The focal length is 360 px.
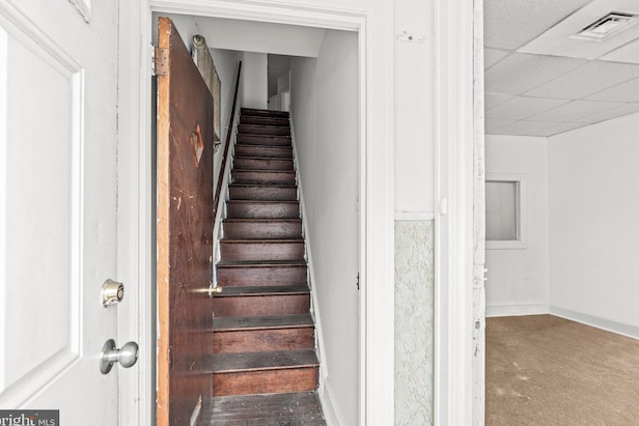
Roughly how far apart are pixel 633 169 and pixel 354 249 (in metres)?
3.79

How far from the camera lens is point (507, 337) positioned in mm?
3802

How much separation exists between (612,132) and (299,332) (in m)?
4.05

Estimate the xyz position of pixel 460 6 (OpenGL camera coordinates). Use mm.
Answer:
(523, 767, -1330)

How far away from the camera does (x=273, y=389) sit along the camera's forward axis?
2.40 metres

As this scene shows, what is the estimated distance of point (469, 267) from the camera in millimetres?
1322

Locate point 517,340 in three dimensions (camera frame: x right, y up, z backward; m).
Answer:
(2.04, -1.32, -3.70)

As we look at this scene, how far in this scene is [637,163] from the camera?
370 centimetres

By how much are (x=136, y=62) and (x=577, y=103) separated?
3.85m

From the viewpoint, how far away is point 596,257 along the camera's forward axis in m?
4.12

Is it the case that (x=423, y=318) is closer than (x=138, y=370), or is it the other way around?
(x=138, y=370)

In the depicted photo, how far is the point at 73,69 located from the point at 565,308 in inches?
215

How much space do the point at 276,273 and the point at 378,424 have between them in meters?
1.89

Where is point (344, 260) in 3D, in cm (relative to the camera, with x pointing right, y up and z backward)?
(13, -25, -188)

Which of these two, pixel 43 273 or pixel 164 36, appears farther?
pixel 164 36

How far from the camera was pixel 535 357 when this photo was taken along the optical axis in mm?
3265

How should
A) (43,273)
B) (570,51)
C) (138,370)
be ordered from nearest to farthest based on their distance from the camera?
1. (43,273)
2. (138,370)
3. (570,51)

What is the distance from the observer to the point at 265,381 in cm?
239

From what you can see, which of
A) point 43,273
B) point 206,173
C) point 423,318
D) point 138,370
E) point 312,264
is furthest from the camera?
point 312,264

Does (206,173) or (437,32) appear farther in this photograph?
(206,173)

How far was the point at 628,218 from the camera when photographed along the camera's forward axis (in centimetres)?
380

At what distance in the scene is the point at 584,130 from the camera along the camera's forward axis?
428cm

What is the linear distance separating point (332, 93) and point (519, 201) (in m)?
3.67
